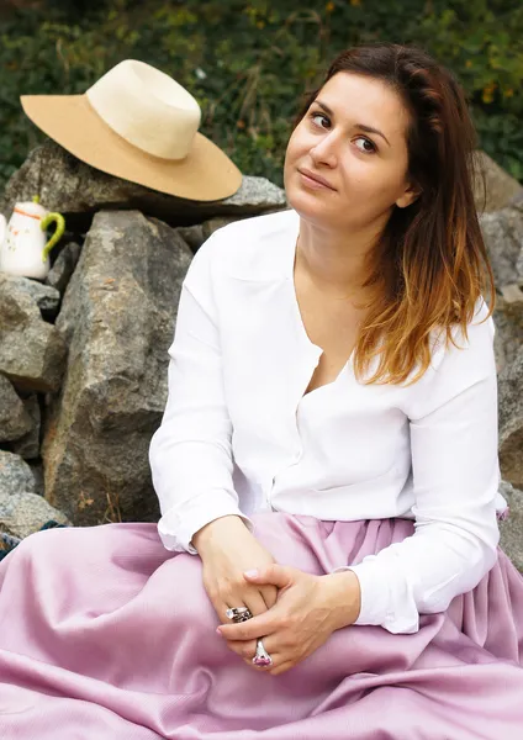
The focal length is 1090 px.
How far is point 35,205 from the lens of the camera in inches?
151

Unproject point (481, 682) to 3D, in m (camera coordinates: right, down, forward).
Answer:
(0.43, 0.61, 2.11)

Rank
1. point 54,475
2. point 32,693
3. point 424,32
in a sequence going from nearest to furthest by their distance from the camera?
point 32,693
point 54,475
point 424,32

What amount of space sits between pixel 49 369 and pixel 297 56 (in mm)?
3263

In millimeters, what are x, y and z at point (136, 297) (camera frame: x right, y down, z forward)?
(-403, -232, 3502)

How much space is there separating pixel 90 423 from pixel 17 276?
68 cm

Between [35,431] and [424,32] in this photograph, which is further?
[424,32]

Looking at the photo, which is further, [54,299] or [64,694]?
[54,299]

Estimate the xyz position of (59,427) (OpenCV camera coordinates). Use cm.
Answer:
(-65, 19, 352)

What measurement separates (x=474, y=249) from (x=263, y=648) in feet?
3.15

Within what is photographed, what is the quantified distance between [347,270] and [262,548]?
66 cm

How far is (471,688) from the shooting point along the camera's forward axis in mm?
2109

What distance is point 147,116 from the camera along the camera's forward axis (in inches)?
145

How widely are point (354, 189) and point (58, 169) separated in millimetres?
1898

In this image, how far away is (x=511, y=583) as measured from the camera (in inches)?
99.1

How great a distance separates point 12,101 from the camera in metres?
5.69

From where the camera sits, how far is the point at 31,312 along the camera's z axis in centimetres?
354

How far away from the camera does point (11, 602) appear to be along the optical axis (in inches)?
88.8

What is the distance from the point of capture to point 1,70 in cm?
596

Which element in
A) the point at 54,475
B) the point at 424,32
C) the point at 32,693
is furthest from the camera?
the point at 424,32

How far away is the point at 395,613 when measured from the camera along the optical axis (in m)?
2.16

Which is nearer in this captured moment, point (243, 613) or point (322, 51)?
point (243, 613)

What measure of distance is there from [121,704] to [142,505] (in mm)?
1513
